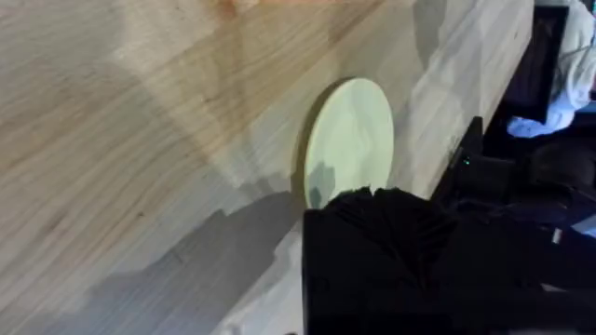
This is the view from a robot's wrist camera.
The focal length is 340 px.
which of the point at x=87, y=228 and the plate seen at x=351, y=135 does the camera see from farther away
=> plate seen at x=351, y=135
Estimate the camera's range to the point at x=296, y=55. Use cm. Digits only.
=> 19
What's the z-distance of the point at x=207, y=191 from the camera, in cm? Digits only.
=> 16
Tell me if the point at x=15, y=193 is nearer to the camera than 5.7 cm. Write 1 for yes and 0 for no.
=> 0
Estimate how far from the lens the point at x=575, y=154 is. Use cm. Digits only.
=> 38
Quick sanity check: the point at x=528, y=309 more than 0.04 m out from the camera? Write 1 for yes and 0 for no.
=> 1
